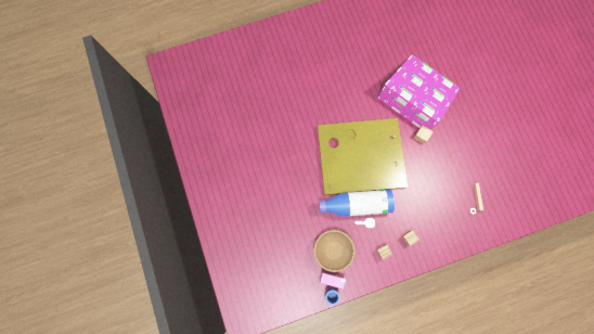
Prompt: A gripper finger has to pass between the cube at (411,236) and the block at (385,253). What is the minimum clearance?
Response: 4.3 cm

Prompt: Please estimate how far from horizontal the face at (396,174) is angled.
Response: 0°

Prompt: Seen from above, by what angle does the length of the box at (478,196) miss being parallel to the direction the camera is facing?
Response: 1°

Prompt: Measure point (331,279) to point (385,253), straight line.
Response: 14.0 cm

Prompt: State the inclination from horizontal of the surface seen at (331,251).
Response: 1°

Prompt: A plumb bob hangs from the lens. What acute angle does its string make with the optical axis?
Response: 11°

